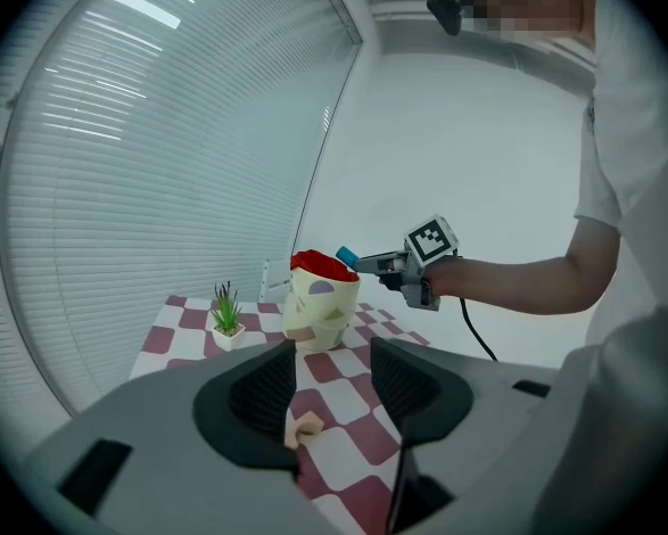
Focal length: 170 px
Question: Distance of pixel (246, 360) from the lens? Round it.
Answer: 7 centimetres.

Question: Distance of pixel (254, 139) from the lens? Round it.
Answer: 50 centimetres.

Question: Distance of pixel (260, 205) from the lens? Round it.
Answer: 64 centimetres.

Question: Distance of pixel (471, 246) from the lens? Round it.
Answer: 74 centimetres.

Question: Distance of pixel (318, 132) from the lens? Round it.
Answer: 73 centimetres.

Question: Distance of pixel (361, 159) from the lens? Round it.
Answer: 98 centimetres.

